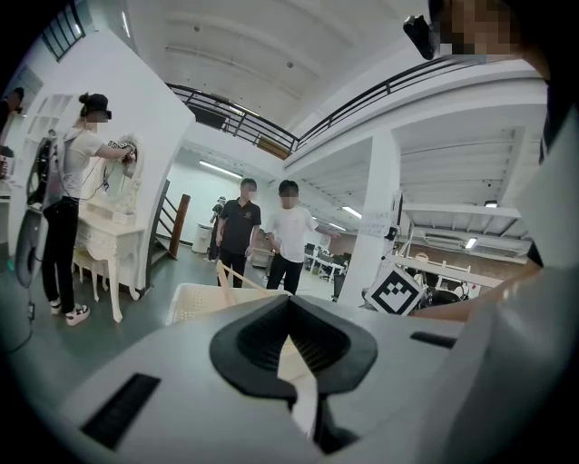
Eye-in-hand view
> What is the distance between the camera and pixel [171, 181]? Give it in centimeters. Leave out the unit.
293.8
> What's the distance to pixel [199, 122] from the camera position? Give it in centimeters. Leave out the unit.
235.2
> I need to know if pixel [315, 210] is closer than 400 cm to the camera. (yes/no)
no
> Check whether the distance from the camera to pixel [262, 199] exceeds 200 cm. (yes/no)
yes
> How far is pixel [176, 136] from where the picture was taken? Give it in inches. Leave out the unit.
38.1
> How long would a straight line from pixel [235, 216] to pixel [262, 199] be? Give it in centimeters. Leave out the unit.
296.8
